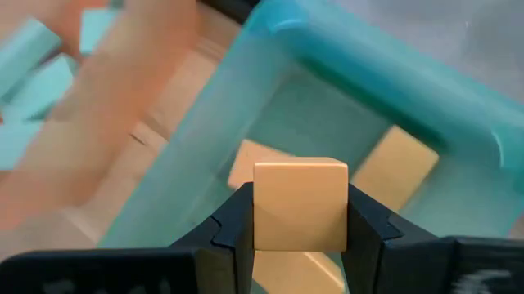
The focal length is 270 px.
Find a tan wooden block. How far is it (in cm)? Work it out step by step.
Location: (300, 183)
Edges: (254, 204), (346, 204)
Size in the image = 346 - 254 = 92 px
Physical size: about 2.9 cm
Depth = focal length * physical size / size in the image = 270 * 2.9 / 92 = 8.5 cm
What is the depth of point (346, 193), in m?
0.082
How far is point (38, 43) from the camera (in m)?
0.191
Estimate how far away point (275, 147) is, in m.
0.178
